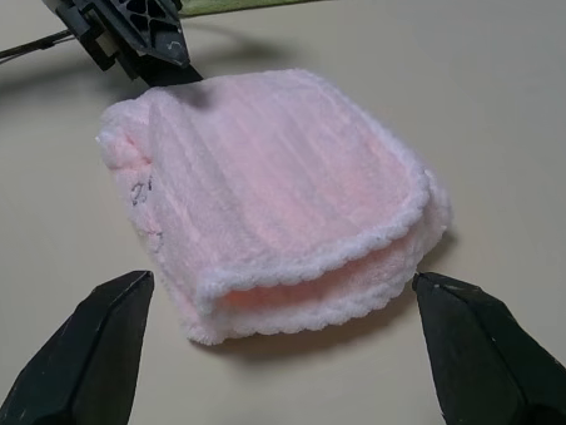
**Between the spot at pixel (x=506, y=88) and the spot at pixel (x=421, y=9), what's the distance, in cm? Round it. Just the number.**
14

**Depth to the spot at pixel (x=506, y=88), please. Report lengths in cm. Round it. Just the number.**
36

**So which is further, the spot at pixel (x=137, y=14) or the spot at pixel (x=299, y=201)?**
spot at pixel (x=137, y=14)

**Say whether the spot at pixel (x=421, y=9) is located less than 100 cm from the camera that shot this.**
yes

**The spot at pixel (x=387, y=365) or the spot at pixel (x=103, y=299): which one is nearer the camera?**
spot at pixel (x=103, y=299)

**How much distance separates the camera from the spot at pixel (x=263, y=67), in cm? Round it. Just the number.**
38

**The spot at pixel (x=299, y=201) and the spot at pixel (x=263, y=67): distance, in cm? Round it. Just the number.**
19

